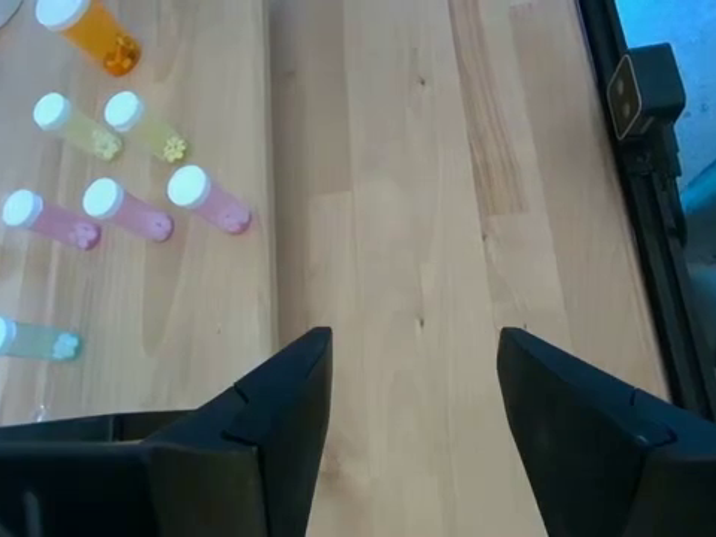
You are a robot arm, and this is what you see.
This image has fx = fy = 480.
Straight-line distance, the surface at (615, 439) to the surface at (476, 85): 36.6cm.
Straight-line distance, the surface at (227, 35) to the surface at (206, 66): 3.3cm.
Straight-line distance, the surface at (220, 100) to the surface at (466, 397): 29.6cm.
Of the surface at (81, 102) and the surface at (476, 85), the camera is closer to the surface at (476, 85).
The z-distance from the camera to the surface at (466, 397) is 31.8cm.
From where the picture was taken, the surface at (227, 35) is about 41.1cm away.
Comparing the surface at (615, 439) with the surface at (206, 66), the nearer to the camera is the surface at (615, 439).
